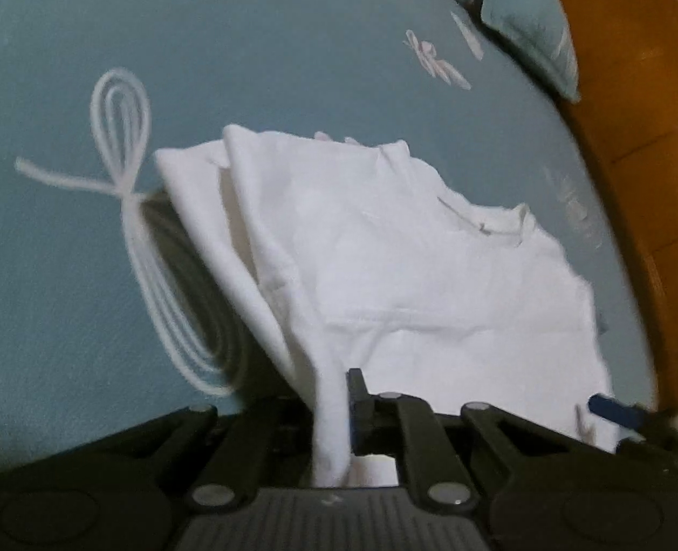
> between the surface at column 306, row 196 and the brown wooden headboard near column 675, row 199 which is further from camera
The brown wooden headboard near column 675, row 199.
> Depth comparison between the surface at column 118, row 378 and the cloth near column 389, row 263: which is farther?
The cloth near column 389, row 263.
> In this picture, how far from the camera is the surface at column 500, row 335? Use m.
0.252 m.
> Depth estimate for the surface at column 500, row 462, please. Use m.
0.073 m.
